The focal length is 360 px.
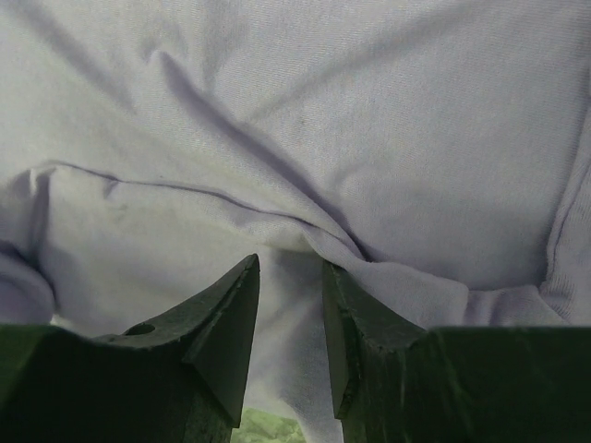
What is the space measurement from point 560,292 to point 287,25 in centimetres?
13.1

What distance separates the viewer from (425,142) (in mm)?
123

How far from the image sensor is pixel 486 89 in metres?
0.11

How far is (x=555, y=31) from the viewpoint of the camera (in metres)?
0.10

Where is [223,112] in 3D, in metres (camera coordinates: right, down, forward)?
(-0.034, -0.045, 0.152)

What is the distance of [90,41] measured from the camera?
0.17m

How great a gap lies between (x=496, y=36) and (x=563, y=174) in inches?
1.82

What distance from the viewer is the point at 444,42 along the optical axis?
0.11 metres

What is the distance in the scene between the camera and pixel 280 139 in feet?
0.48

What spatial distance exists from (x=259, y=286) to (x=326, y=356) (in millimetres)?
41

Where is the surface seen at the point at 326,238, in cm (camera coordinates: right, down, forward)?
(0.9, 0.8, 14.4)

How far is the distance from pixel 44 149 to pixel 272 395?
0.18 meters

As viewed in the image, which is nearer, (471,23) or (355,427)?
(355,427)

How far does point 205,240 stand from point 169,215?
22 mm

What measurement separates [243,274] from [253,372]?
7.8cm

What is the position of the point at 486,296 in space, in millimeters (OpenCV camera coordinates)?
(66, 28, 130)

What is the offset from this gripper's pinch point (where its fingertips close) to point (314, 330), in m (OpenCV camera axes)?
(0.010, 0.030, 0.008)

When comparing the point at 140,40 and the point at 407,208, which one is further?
the point at 140,40

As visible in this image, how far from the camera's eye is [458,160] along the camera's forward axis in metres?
0.12

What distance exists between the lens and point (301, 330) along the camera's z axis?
159mm

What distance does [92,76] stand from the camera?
0.17m

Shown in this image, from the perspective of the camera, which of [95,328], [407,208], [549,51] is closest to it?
[549,51]

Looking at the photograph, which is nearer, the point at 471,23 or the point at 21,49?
the point at 471,23

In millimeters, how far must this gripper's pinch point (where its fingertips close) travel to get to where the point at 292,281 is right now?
14

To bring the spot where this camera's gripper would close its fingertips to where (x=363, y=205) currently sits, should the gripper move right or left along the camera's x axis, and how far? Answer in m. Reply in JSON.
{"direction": "right", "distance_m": 0.028}

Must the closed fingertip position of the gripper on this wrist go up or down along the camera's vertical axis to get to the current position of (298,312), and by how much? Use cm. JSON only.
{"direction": "down", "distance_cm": 2.3}

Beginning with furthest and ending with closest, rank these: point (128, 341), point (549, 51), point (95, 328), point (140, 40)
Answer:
point (95, 328)
point (140, 40)
point (549, 51)
point (128, 341)
